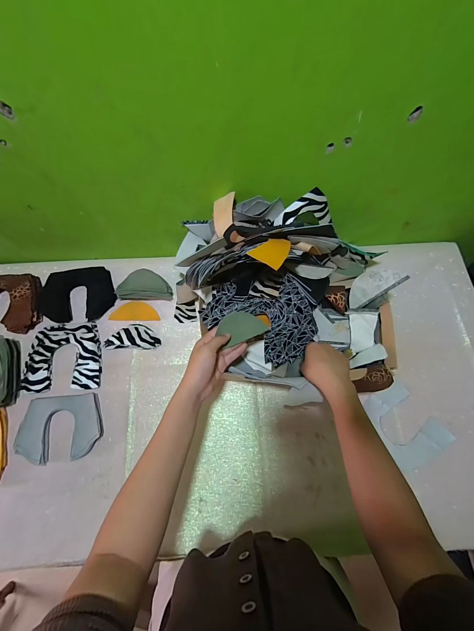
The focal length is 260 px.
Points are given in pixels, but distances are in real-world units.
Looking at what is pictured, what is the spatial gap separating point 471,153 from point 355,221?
0.202 m

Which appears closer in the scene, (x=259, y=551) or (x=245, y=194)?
(x=259, y=551)

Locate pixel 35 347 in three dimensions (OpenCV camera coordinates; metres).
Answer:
(-0.429, 0.069, 0.552)

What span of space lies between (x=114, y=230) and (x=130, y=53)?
0.297 meters

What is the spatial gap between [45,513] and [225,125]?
732mm

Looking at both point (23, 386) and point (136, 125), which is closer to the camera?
point (136, 125)

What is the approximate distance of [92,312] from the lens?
58.8 centimetres

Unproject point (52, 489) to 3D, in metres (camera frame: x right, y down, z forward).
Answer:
(-0.335, 0.317, 0.472)

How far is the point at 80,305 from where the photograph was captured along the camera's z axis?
59.3cm

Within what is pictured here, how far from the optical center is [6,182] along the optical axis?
1.458ft

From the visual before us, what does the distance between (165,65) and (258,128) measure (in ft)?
0.508

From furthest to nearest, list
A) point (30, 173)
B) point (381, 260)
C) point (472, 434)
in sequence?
point (381, 260), point (472, 434), point (30, 173)

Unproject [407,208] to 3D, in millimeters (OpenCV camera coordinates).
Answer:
(351, -220, 535)

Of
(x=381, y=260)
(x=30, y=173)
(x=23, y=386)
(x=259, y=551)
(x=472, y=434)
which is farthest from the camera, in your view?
(x=381, y=260)

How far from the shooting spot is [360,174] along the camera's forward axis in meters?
0.470

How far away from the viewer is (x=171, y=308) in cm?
59.9

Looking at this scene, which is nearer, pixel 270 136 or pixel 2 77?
pixel 2 77

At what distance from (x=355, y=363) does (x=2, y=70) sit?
63.6cm

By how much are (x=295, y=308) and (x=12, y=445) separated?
0.596 m

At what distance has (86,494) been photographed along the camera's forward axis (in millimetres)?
471

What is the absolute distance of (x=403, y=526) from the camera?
0.969 feet

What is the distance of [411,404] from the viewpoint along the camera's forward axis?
51.2cm

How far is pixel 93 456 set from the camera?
0.494m
